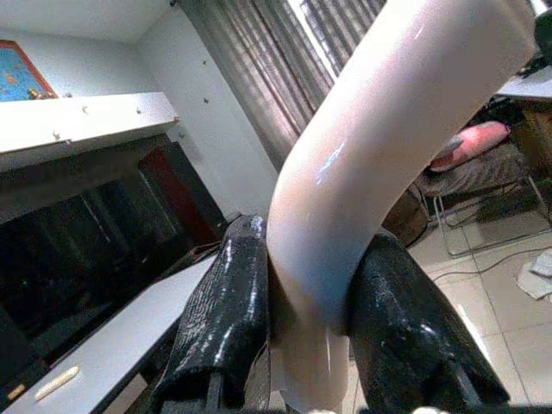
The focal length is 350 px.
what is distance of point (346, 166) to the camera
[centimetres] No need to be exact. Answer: roughly 6 centimetres
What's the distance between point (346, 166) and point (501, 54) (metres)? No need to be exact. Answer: roughly 0.03 metres
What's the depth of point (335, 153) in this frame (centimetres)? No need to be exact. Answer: roughly 6 centimetres
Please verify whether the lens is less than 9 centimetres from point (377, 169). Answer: yes
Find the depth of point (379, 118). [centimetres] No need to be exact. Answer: roughly 6 centimetres
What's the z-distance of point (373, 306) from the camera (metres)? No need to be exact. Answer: roughly 0.06 metres
